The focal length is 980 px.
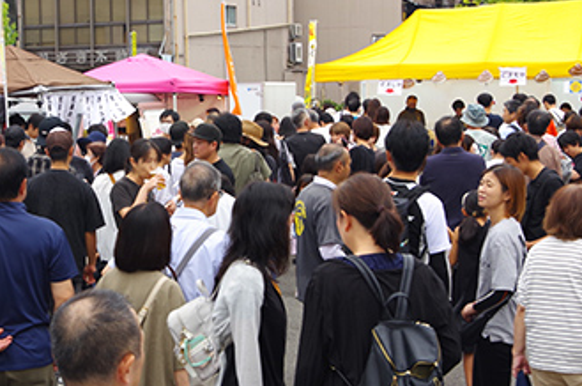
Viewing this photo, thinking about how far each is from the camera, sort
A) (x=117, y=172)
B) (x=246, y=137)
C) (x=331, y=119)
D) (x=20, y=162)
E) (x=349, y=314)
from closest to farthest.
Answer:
(x=349, y=314) → (x=20, y=162) → (x=117, y=172) → (x=246, y=137) → (x=331, y=119)

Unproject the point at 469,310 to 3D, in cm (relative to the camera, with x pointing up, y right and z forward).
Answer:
(-68, 102, 569)

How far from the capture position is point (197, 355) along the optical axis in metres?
3.88

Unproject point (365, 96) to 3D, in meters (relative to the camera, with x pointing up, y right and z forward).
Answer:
(2.13, 1.63, 21.67)

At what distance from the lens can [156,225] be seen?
4.14 m

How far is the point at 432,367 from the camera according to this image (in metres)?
3.35

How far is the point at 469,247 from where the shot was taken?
627 cm

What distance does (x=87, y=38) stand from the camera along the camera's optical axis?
4026 centimetres

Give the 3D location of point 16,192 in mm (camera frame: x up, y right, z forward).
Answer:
(4, -1297, 4553)

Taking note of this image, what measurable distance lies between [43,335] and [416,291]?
1.99m

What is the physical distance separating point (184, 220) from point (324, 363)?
1.55 meters

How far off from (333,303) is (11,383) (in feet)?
6.12

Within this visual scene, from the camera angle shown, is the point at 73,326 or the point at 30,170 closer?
the point at 73,326

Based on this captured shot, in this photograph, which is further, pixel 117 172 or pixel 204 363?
pixel 117 172

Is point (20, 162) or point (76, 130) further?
point (76, 130)

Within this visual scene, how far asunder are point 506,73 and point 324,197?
43.1 ft

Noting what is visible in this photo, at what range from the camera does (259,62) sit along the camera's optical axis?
4468cm

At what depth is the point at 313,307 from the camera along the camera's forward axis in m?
3.45

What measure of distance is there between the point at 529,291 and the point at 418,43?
15993 mm

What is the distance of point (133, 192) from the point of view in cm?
714

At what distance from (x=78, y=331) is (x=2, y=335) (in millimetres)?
2275

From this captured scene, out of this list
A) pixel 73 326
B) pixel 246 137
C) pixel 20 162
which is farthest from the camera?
pixel 246 137

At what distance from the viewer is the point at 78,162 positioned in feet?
30.0
